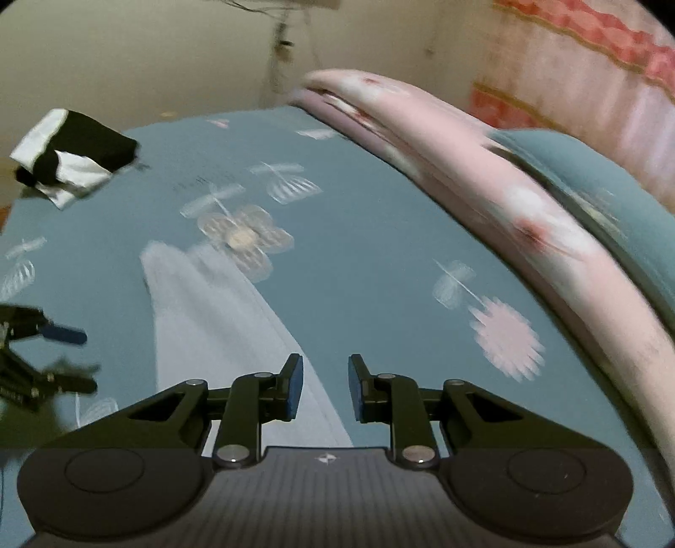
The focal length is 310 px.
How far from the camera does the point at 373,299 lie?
0.46m

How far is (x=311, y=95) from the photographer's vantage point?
1003mm

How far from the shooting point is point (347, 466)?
53mm

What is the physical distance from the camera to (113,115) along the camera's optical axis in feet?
3.52

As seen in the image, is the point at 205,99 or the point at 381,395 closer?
the point at 381,395

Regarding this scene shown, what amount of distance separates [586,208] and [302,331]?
1.883 feet

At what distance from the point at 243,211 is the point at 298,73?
4.516 ft

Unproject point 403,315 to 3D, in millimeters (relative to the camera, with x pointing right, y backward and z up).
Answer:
(111, -448, -39)

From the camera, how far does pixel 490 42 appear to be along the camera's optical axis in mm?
1457

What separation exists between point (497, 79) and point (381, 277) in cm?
211.5

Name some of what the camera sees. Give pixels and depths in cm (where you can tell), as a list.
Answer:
- folded pink quilt [485,177]: 55.9 cm
- teal pillow [591,177]
- folded black-and-white garment [72,158]: 50.5 cm

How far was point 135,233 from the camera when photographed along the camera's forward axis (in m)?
0.47

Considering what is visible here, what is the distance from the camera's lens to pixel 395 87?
808 mm

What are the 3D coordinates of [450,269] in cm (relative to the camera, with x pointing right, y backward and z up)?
(22.1, -53.5, 3.4)

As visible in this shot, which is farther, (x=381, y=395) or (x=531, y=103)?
(x=531, y=103)

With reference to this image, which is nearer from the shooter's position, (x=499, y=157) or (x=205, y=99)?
(x=499, y=157)

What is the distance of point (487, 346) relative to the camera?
431 mm

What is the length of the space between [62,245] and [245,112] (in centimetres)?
78.6
